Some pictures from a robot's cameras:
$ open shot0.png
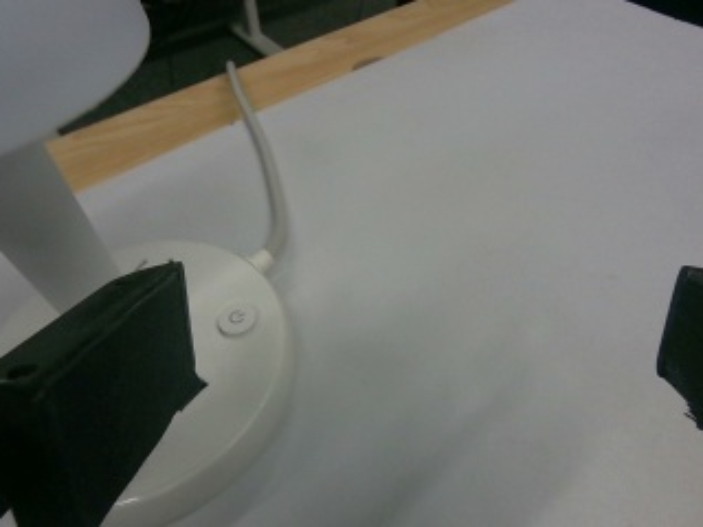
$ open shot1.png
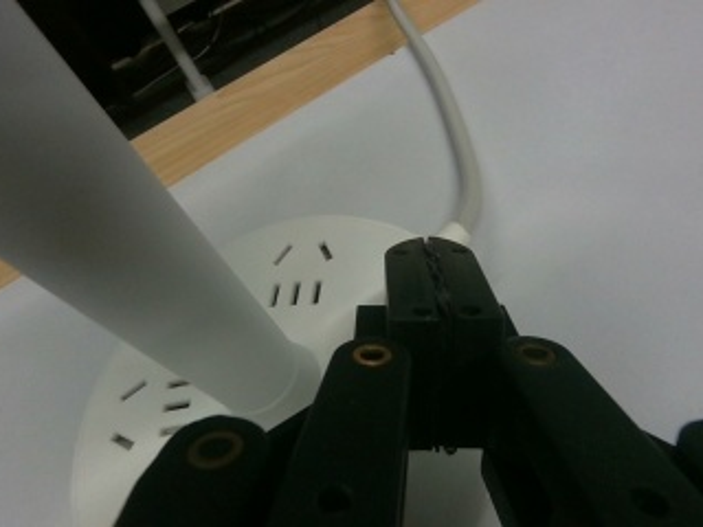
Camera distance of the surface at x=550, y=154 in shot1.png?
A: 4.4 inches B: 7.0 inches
B
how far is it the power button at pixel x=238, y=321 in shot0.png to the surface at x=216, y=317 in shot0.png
0.4 inches
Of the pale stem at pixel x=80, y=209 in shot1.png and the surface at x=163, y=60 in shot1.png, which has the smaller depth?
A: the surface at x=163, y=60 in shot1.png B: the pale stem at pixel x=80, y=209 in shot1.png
B
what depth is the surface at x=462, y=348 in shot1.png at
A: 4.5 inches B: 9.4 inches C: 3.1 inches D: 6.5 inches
C
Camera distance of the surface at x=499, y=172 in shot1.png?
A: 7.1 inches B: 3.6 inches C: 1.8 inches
A
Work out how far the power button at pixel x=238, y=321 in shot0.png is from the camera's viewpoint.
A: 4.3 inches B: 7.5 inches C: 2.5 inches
B
